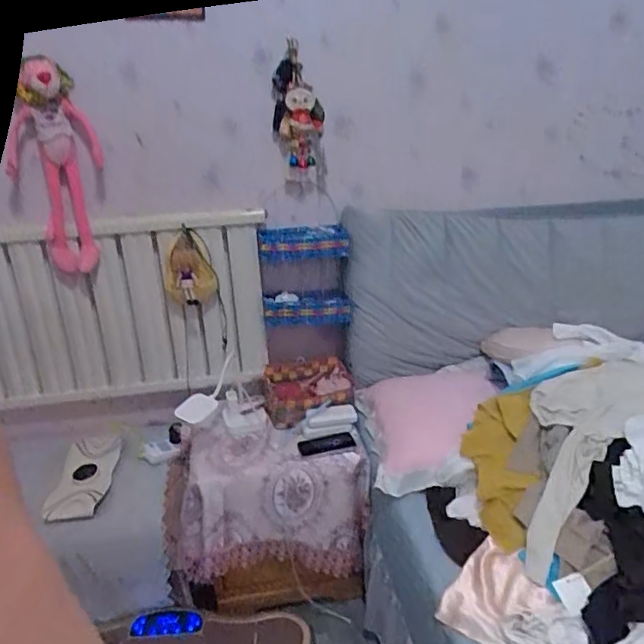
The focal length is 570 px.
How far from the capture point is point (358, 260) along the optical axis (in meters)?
1.463

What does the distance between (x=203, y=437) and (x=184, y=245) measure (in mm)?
519

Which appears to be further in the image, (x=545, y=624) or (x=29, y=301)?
(x=29, y=301)

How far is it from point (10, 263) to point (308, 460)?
826mm

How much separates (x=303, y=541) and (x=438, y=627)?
0.486 m

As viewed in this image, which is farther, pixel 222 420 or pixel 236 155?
pixel 222 420

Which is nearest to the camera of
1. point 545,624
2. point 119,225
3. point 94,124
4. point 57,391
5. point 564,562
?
point 545,624

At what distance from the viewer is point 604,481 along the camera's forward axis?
1078 mm

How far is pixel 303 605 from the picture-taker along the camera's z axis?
5.121 ft

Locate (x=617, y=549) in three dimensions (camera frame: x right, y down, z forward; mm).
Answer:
(516, 396, 997)

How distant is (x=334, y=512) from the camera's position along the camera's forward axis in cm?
142.9

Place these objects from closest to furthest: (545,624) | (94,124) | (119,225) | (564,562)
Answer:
1. (545,624)
2. (564,562)
3. (94,124)
4. (119,225)

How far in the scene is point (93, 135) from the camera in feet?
3.834

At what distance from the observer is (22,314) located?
1.326 metres

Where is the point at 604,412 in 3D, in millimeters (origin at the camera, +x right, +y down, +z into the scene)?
(592, 189, 1198)

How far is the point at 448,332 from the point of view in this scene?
5.415 feet

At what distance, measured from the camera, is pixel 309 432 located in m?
1.518

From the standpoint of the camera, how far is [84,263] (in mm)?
1318

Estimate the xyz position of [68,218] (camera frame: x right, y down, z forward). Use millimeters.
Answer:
(-559, -229, 1259)

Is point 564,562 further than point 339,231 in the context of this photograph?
No

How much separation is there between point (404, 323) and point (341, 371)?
0.722ft

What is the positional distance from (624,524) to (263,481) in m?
0.792

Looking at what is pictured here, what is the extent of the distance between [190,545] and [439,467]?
626 mm
